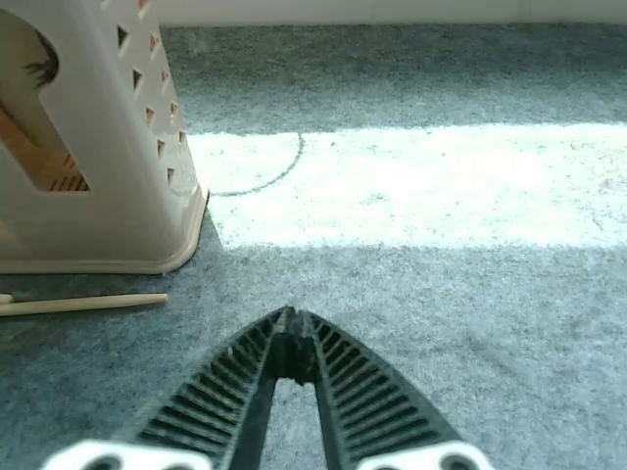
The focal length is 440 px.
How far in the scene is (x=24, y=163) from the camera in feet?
0.555

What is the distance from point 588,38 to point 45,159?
1.406ft

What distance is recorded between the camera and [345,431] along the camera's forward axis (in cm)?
8.2

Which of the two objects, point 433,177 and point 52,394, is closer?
point 52,394

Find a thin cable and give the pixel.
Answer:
(282, 175)

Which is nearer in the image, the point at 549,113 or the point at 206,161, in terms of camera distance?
the point at 206,161

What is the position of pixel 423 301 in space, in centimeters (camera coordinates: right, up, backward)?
(4.8, -3.2, -21.6)

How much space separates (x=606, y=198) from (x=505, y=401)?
15.2 centimetres

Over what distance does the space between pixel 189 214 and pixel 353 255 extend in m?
0.089

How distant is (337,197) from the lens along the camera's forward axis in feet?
0.849

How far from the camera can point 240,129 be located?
29.7 centimetres

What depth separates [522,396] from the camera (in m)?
0.187

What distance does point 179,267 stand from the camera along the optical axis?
0.225 metres

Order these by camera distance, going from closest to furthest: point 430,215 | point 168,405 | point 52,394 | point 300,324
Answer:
1. point 168,405
2. point 300,324
3. point 52,394
4. point 430,215

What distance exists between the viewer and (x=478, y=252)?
0.235m

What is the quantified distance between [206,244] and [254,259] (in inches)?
1.11

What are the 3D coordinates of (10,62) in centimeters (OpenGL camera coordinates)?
(-9.9, 5.5, -13.8)

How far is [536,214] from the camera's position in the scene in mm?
254
